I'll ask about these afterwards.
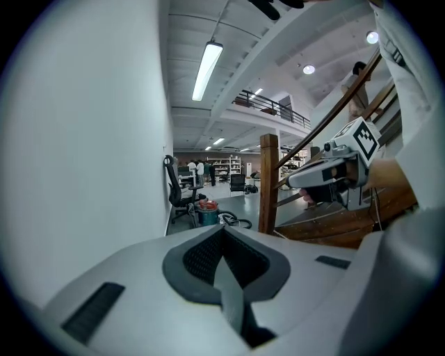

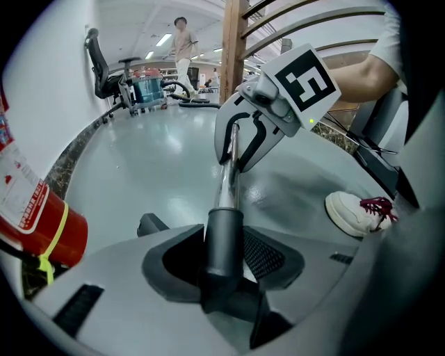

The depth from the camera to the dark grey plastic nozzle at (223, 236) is 0.1 m.
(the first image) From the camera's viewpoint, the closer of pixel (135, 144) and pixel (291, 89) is pixel (135, 144).
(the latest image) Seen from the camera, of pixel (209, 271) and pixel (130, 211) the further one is pixel (130, 211).
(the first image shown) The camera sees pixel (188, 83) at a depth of 1.6 m.
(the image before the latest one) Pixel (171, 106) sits 2.4 m from the camera.
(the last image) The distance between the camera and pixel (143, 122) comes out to 0.6 m.
